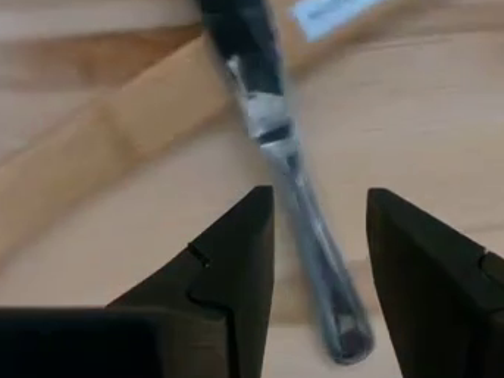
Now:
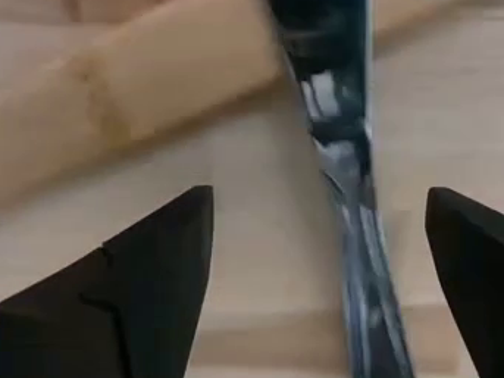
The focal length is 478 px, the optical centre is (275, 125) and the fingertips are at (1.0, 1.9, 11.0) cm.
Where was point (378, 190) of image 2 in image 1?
[310, 173]
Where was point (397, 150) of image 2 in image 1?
[318, 144]
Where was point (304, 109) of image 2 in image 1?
[251, 125]
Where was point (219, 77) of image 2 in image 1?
[191, 110]
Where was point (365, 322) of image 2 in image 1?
[322, 281]
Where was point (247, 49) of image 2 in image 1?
[206, 90]
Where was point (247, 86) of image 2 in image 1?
[208, 113]
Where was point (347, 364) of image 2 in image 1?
[312, 316]
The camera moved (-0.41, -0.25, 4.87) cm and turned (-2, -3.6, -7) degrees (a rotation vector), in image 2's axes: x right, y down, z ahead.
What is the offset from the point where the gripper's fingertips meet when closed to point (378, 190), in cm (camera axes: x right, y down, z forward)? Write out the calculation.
Same point in image 1: (310, 173)
Lens distortion: small
With the camera's turn undone = (310, 173) rotated by (2, 3.6, 7) degrees = (335, 162)
Disparity in x = 335 - 378 = -43 px
Pixels from centre = 335 - 275 = 60 px
Depth = (focal length × move right - pixels from centre × move ahead) / disparity = (478 × (-0.41) - 60 × 4.87) / (-43) = (-195.98 - 292.2) / (-43) = -488.18 / (-43) = 11.4 cm
Right of the camera = (x - centre x) × depth / focal length = (378 - 275) × 11.4 / 478 = 2.5 cm
Down from the camera = (y - centre y) × depth / focal length = (190 - 125) × 11.4 / 478 = 1.6 cm
From the fingertips = (right, down, depth) - fingertips = (2.5, 1.6, 11.4) - (1.0, 1.9, 11.0) = (1.5, -0.3, 0.4) cm
Between the fingers? yes
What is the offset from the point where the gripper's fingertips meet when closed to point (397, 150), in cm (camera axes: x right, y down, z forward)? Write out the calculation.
Same point in image 1: (318, 144)
Lens distortion: small
With the camera's turn undone = (318, 144) rotated by (2, 3.6, 7) degrees = (347, 134)
Disparity in x = 347 - 397 = -50 px
Pixels from centre = 347 - 275 = 72 px
Depth = (focal length × move right - pixels from centre × move ahead) / disparity = (478 × (-0.41) - 72 × 4.87) / (-50) = (-195.98 - 350.64) / (-50) = -546.62 / (-50) = 10.9 cm
Right of the camera = (x - centre x) × depth / focal length = (397 - 275) × 10.9 / 478 = 2.8 cm
Down from the camera = (y - centre y) × depth / focal length = (150 - 125) × 10.9 / 478 = 0.6 cm
From the fingertips = (right, down, depth) - fingertips = (2.8, 0.6, 10.9) - (1.0, 1.9, 11.0) = (1.8, -1.3, -0.1) cm
Between the fingers? maybe
